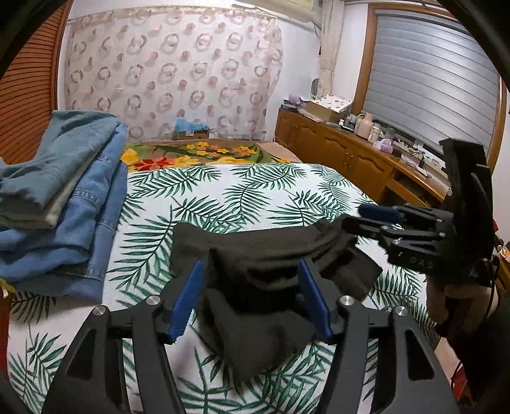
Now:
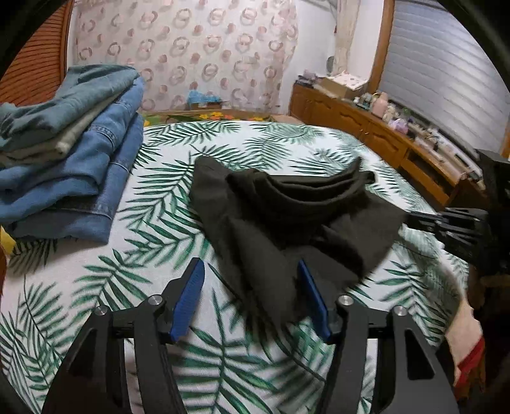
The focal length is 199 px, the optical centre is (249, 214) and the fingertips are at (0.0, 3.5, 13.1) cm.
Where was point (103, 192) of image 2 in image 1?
[92, 255]
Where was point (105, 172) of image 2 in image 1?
[92, 235]
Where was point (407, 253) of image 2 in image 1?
[383, 297]
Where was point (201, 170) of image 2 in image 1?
[179, 239]
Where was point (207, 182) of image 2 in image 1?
[186, 250]
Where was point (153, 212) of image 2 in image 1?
[139, 274]
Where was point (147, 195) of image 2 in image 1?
[133, 256]
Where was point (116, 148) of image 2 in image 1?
[100, 208]
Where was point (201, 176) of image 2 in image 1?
[180, 244]
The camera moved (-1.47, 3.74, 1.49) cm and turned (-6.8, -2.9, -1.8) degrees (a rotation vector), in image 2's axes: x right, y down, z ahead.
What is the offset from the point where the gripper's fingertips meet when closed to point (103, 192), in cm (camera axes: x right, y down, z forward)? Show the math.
Match in image 1: (92, 255)
Lens distortion: too large to triangulate
Depth by eye ≈ 13.8 cm
Right of the camera ≈ -12.8 cm
Down from the camera ≈ -2.0 cm
From the fingertips = (right, down, depth) - fingertips = (-12.8, -2.0, 13.8) - (0.0, 3.5, 13.1) = (-12.8, -5.5, 0.7) cm
Between the fingers? no
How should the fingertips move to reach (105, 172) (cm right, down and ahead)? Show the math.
Match in image 1: (92, 235)
Lens distortion: too large to triangulate
Depth by eye ≈ 14.8 cm
Right of the camera ≈ -13.7 cm
Down from the camera ≈ -4.0 cm
From the fingertips = (right, down, depth) - fingertips = (-13.7, -4.0, 14.8) - (0.0, 3.5, 13.1) = (-13.7, -7.5, 1.7) cm
Between the fingers? no
